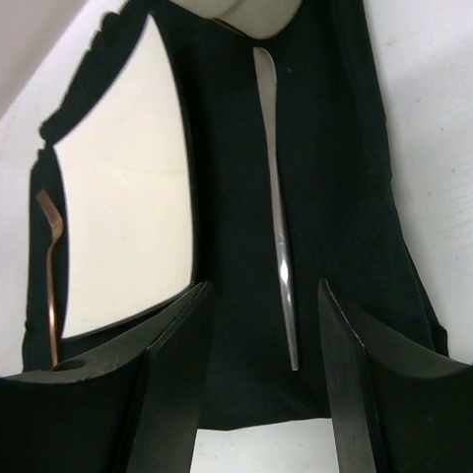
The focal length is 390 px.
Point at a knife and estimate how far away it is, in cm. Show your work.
Location: (276, 197)
Endpoints: (263, 48), (298, 364)
Apparent size = √((298 − 263)² + (364 − 48)²) = 318 px
Physical size ≈ 20.4 cm
Depth = focal length × physical size / apparent size = 390 × 20.4 / 318 = 25.0 cm
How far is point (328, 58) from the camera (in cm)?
22.4
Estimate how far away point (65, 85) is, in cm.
49.3
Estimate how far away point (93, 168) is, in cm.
36.9
